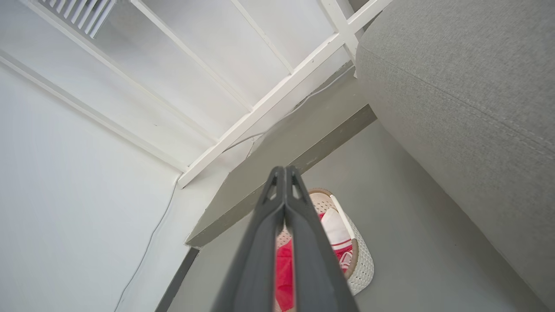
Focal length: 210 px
- Give a pixel on the basket, and its distance along the optical axis in cm.
- x=362, y=264, 37.1 cm
